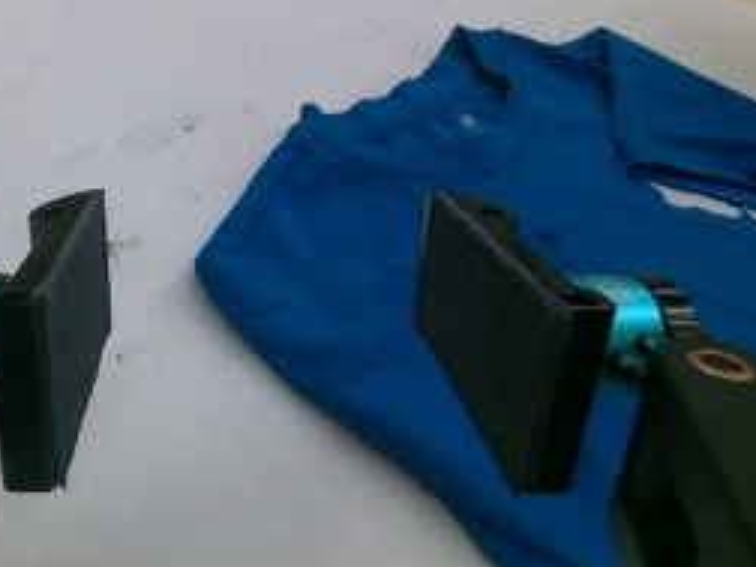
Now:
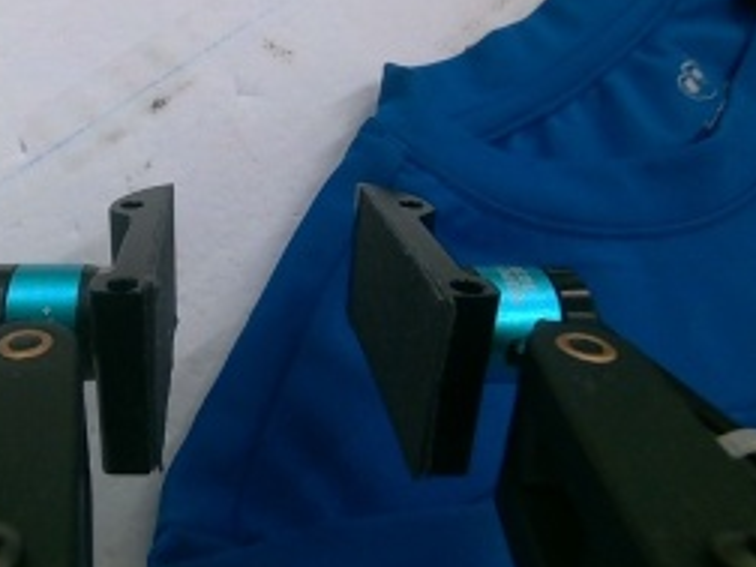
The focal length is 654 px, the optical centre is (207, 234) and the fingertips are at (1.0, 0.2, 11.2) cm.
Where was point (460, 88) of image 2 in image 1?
[344, 123]
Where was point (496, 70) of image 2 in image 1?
[363, 117]
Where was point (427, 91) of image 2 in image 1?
[327, 123]
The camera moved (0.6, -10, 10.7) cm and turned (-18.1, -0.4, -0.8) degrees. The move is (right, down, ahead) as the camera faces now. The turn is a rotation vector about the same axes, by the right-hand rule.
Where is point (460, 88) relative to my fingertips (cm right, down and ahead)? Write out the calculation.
Same point in image 1: (344, 123)
Lens distortion: small
Corrected for the turn = (344, 123) rotated by (18.1, 0.4, 0.8) degrees = (368, -108)
Parallax in y = -108 − 88 = -196 px
Pixels from centre = -108 − 234 = -342 px
Depth = (focal length × move down − pixels from centre × move ahead) ÷ parallax = (654 × (-10) − (-342) × 10.7) ÷ (-196) = (-6540 − (-3659.4)) ÷ (-196) = -2880.6 ÷ (-196) = 14.7 cm
Right of the camera = (x − centre x) × depth ÷ focal length = (460 − 207) × 14.7 ÷ 654 = 5.7 cm
Down from the camera = (y − centre y) × depth ÷ focal length = (88 − 234) × 14.7 ÷ 654 = -3.3 cm
From the fingertips = (right, down, depth) − fingertips = (5.7, -3.3, 14.7) − (1.0, 0.2, 11.2) = (4.7, -3.5, 3.5) cm
Would closing now pinch that exact spot? no
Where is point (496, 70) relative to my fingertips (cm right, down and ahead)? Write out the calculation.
Same point in image 1: (363, 117)
Lens distortion: small
Corrected for the turn = (363, 117) rotated by (18.1, 0.4, 0.8) degrees = (390, -115)
Parallax in y = -115 − 70 = -185 px
Pixels from centre = -115 − 234 = -349 px
Depth = (focal length × move down − pixels from centre × move ahead) ÷ parallax = (654 × (-10) − (-349) × 10.7) ÷ (-185) = (-6540 − (-3734.3)) ÷ (-185) = -2805.7 ÷ (-185) = 15.2 cm
Right of the camera = (x − centre x) × depth ÷ focal length = (496 − 207) × 15.2 ÷ 654 = 6.7 cm
Down from the camera = (y − centre y) × depth ÷ focal length = (70 − 234) × 15.2 ÷ 654 = -3.8 cm
From the fingertips = (right, down, depth) − fingertips = (6.7, -3.8, 15.2) − (1.0, 0.2, 11.2) = (5.7, -4.0, 4.0) cm
Would closing now pinch that exact spot? no
